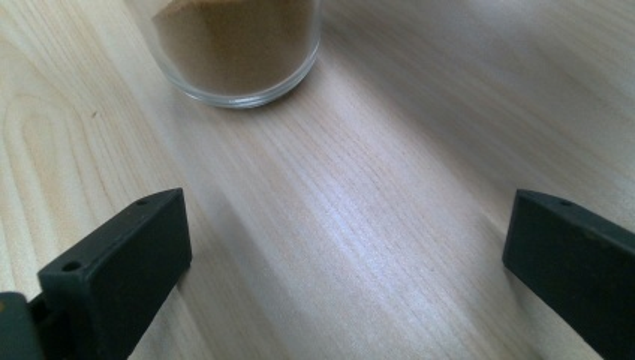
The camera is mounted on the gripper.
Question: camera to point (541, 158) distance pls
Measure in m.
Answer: 0.151

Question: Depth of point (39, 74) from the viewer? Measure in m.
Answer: 0.174

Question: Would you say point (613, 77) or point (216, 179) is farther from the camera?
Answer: point (613, 77)

